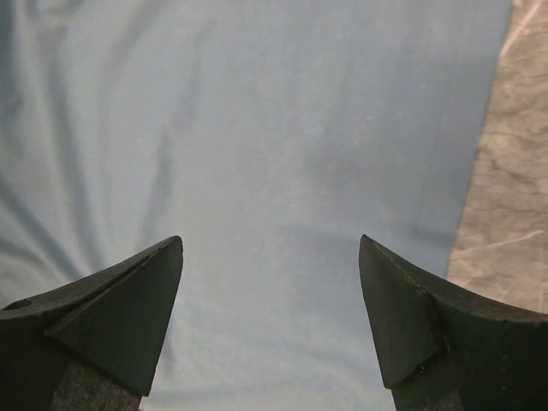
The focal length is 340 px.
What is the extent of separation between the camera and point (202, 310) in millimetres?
289

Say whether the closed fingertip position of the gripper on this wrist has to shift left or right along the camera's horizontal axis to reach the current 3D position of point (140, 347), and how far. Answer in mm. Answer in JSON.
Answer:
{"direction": "left", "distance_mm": 39}

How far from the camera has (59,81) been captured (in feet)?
0.941

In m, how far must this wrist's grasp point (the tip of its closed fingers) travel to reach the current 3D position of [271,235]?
0.107

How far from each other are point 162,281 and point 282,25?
7.26 inches

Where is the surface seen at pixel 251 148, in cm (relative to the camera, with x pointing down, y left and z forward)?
(-4.0, 2.2, 24.8)

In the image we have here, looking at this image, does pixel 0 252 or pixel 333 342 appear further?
pixel 0 252

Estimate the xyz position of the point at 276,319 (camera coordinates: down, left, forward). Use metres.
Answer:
(0.093, 0.003, 0.269)

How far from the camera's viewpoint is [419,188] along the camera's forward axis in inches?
8.61

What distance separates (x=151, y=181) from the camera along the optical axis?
279 millimetres

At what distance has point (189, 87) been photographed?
0.829 feet

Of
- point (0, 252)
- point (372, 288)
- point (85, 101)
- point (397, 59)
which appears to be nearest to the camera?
point (372, 288)

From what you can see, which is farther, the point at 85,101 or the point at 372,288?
the point at 85,101

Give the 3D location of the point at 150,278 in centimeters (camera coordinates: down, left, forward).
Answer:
(2.5, 4.4, 11.3)

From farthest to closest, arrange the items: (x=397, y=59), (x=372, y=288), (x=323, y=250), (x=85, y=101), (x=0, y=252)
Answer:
(x=0, y=252)
(x=85, y=101)
(x=323, y=250)
(x=397, y=59)
(x=372, y=288)

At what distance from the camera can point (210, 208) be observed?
0.267 metres

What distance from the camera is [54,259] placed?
0.330 metres

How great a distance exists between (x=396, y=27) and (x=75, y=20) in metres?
0.250

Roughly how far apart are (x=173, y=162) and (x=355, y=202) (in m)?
0.146

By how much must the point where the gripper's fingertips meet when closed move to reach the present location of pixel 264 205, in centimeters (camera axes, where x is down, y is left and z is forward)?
(-1.7, 0.7, 10.4)

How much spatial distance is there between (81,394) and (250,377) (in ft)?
0.774

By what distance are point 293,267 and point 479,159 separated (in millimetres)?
145

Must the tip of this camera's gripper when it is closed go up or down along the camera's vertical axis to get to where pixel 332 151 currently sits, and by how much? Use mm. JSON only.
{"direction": "up", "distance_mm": 54}

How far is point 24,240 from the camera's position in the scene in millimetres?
338

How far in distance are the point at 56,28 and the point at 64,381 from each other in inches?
12.21

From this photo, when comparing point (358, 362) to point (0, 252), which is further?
point (0, 252)

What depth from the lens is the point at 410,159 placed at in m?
0.217
